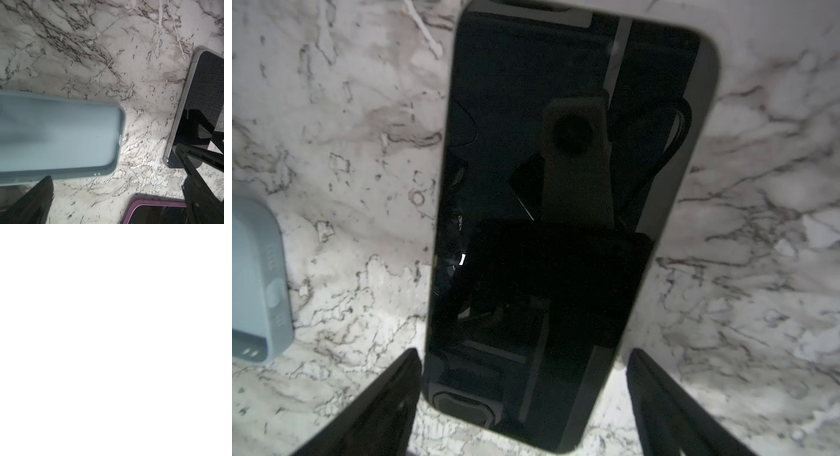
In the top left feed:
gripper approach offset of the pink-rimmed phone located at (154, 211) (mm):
42
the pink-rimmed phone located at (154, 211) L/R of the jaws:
right
